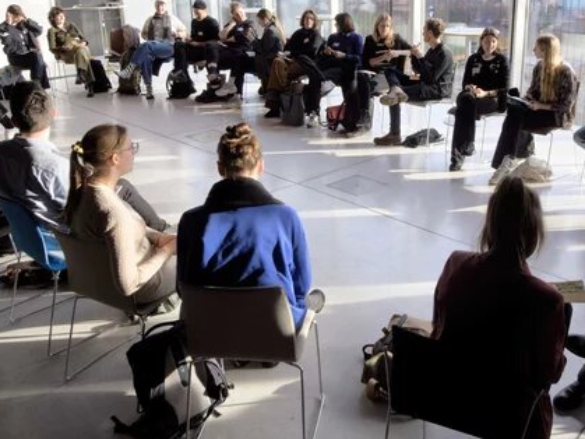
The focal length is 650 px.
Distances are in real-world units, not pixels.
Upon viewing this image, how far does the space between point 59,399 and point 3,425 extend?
0.71 feet

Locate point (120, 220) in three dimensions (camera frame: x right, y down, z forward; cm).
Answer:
(-63, -1, 264)

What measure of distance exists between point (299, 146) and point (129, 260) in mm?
3933

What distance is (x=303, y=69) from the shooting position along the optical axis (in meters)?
7.06

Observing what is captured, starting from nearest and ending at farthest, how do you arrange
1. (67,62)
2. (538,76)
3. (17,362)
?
(17,362), (538,76), (67,62)

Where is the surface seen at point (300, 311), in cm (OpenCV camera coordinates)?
(5, 34, 256)

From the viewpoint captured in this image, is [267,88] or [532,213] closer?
[532,213]

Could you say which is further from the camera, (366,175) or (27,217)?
(366,175)

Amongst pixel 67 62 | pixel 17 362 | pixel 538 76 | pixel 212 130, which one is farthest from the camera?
pixel 67 62

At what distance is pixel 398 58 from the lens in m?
6.43

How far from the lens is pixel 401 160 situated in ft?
19.3

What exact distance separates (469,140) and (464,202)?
91 cm

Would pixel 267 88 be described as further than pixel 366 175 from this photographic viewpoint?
Yes

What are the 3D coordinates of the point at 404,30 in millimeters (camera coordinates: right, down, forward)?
(1396, -2363, 7806)

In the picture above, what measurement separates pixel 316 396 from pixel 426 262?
1344 millimetres

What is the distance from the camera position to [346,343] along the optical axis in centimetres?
327

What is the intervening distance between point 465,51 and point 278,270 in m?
5.37

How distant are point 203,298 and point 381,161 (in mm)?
3821

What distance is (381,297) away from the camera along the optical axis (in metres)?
3.63

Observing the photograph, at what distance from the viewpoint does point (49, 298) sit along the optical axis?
3929 mm

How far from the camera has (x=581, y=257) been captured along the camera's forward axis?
12.8 ft

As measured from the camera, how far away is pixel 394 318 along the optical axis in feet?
7.83

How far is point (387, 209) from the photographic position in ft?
15.7
